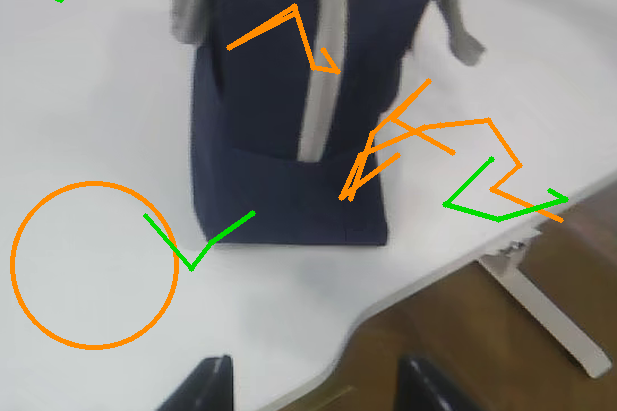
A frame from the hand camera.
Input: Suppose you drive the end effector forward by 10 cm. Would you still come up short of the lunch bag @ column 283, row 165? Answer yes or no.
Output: yes
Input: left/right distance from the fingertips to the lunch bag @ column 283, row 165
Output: left 1.7 cm
